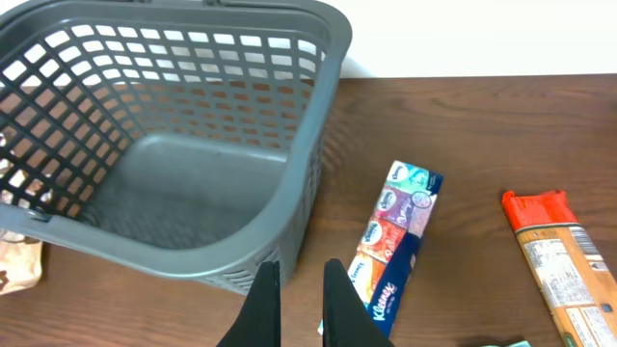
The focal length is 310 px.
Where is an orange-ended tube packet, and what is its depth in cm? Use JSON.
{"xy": [575, 280], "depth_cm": 37.7}
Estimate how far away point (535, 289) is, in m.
0.40
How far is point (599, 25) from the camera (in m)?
0.54
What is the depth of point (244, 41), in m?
0.41
